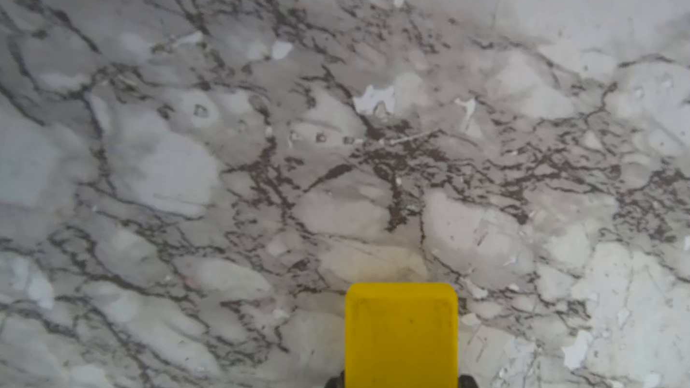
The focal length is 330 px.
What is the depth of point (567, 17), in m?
0.105
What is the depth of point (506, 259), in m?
0.106
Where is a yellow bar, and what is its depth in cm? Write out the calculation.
Position in the image: (401, 318)
Edge pixels: (345, 386), (456, 386)
Span in the image = 456 - 345 = 111 px
Physical span: about 2.9 cm
Distance from the camera = focal length * physical span / span in the image = 330 * 2.9 / 111 = 8.6 cm
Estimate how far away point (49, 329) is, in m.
0.090
